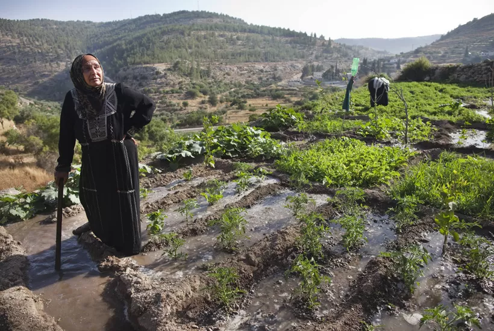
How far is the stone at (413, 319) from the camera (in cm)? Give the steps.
Edge pixels: (403, 317), (422, 316)
Physical size ~ 12.4 cm
Apparent size = sqrt((422 - 403)**2 + (317 - 316)**2) = 19 px
Focal length ~ 320 px
Distance from the camera = focal length * physical size / apparent size = 320 * 12.4 / 19 = 208.8 cm
